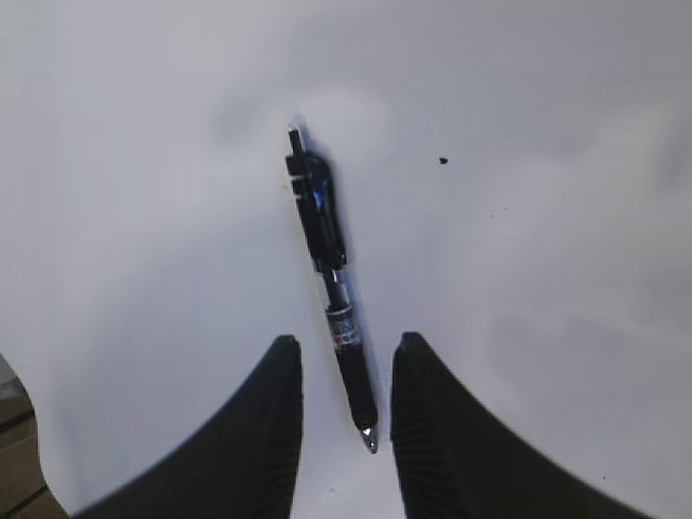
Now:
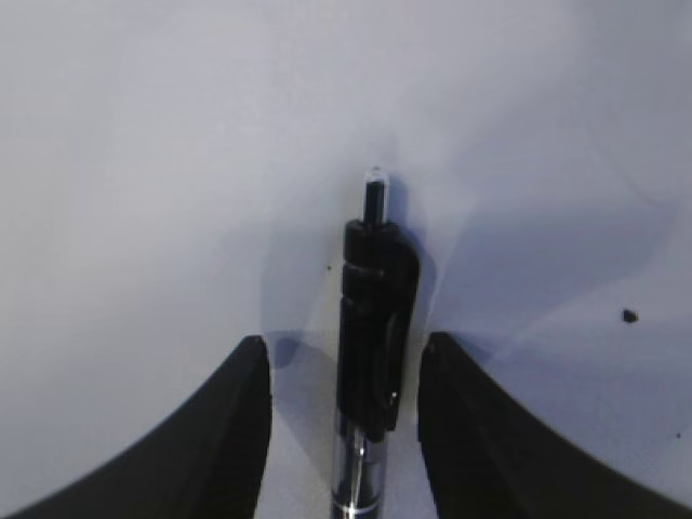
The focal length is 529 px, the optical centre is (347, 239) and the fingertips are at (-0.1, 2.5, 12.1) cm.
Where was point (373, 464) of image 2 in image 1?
[341, 283]
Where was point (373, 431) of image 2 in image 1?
[334, 264]
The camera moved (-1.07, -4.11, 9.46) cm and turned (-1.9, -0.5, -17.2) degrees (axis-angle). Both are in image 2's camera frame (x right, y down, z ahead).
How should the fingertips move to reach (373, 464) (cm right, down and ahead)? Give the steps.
Match in image 1: (341, 283)
Lens distortion: small
Corrected for the turn = (341, 283) rotated by (1.9, 0.5, 17.2) degrees = (335, 263)
Parallax in y = 263 - 464 = -201 px
Pixels from centre = 263 - 239 = 24 px
Depth = (focal length × move down - pixels from centre × move ahead) / parallax = (529 × (-4.11) - 24 × 9.46) / (-201) = (-2174.19 - 227.04) / (-201) = -2401.23 / (-201) = 11.9 cm
Right of the camera = (x - centre x) × depth / focal length = (373 - 347) × 11.9 / 529 = 0.6 cm
Down from the camera = (y - centre y) × depth / focal length = (464 - 239) × 11.9 / 529 = 5.1 cm
Offset = (right, down, depth) - fingertips = (0.6, 5.1, 11.9) - (-0.1, 2.5, 12.1) = (0.7, 2.6, -0.2) cm
Would the fingertips close on that exact spot? no
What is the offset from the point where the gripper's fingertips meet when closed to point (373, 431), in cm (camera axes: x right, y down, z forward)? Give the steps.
Match in image 1: (334, 264)
Lens distortion: small
Corrected for the turn = (334, 264) rotated by (1.9, 0.5, 17.2) degrees = (334, 242)
Parallax in y = 242 - 431 = -189 px
Pixels from centre = 242 - 239 = 3 px
Depth = (focal length × move down - pixels from centre × move ahead) / parallax = (529 × (-4.11) - 3 × 9.46) / (-189) = (-2174.19 - 28.38) / (-189) = -2202.57 / (-189) = 11.7 cm
Right of the camera = (x - centre x) × depth / focal length = (373 - 347) × 11.7 / 529 = 0.6 cm
Down from the camera = (y - centre y) × depth / focal length = (431 - 239) × 11.7 / 529 = 4.2 cm
Offset = (right, down, depth) - fingertips = (0.6, 4.2, 11.7) - (-0.1, 2.5, 12.1) = (0.7, 1.7, -0.4) cm
Would the fingertips close on that exact spot? maybe
